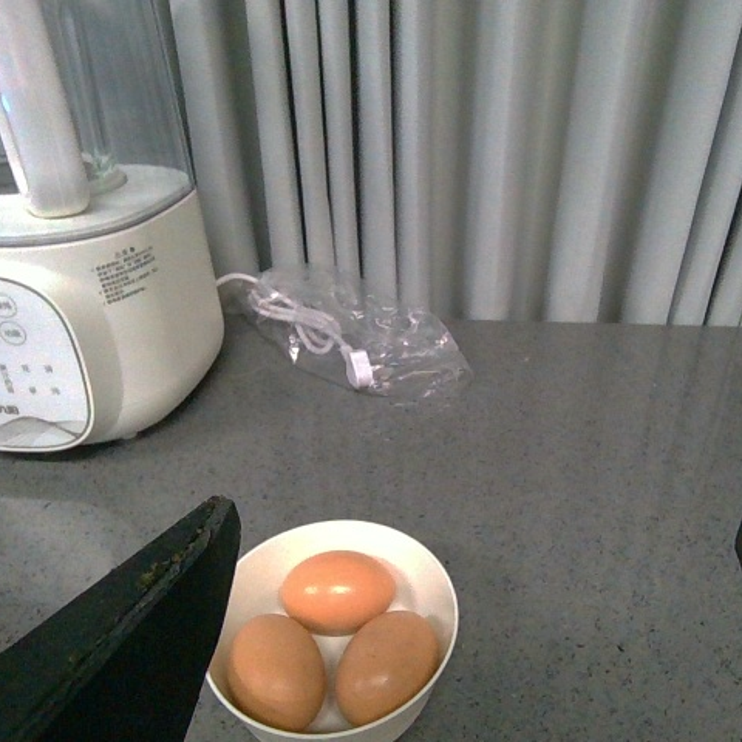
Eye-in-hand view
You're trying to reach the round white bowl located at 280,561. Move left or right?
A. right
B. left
B
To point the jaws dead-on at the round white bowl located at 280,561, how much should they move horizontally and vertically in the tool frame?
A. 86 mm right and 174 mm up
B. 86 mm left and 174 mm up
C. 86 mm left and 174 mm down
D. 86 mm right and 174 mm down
C
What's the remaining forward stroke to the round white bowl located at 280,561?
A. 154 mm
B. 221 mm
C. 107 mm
A
